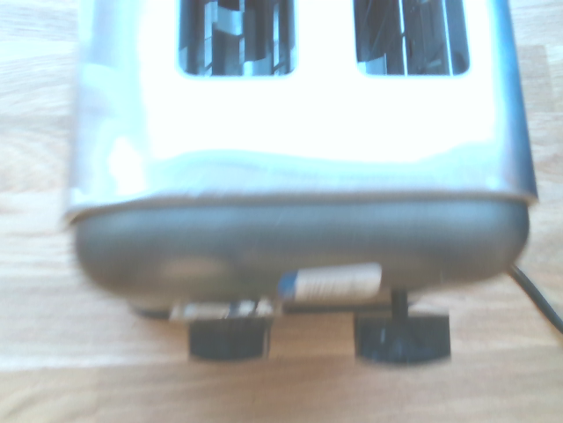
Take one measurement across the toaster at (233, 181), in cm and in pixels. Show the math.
Real size ≈ 14.2 cm
Edges: (70, 181), (534, 181)
Size in the image = 534 - 70 = 464 px
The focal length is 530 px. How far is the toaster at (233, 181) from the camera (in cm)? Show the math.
Depth = focal length · real size / size in the image = 530 · 14.2 / 464 = 16.2 cm
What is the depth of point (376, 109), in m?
0.163
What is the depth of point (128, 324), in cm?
32.0
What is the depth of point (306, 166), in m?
0.157
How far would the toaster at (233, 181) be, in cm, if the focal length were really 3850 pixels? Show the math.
Depth = focal length · real size / size in the image = 3850 · 14.2 / 464 = 117.8 cm
